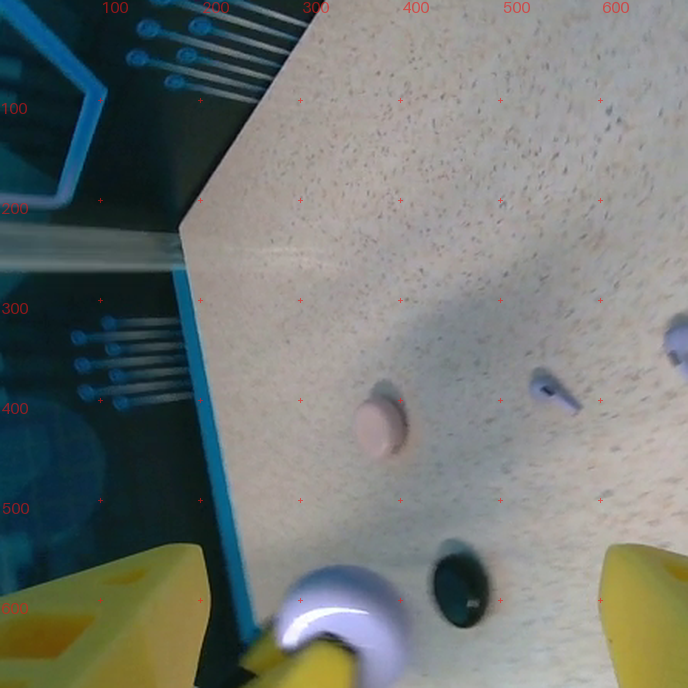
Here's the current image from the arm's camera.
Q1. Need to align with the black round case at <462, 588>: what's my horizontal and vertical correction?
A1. The in-plane displacement between the gripper axis and the black round case at <462, 588> amounts to 43 mm to the right and 248 mm down.

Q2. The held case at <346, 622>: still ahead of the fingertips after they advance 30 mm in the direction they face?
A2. Yes.

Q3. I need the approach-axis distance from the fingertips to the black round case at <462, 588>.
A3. Moving straight along its axis, the tool tip reaches the level of the black round case at <462, 588> after 222 mm.

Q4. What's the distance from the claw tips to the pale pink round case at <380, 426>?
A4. The pale pink round case at <380, 426> sits 370 mm from the gripper's fingertips.

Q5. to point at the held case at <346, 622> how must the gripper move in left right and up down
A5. Centering the claw on the held case at <346, 622> means moving it 18 mm to the left and 99 mm down.

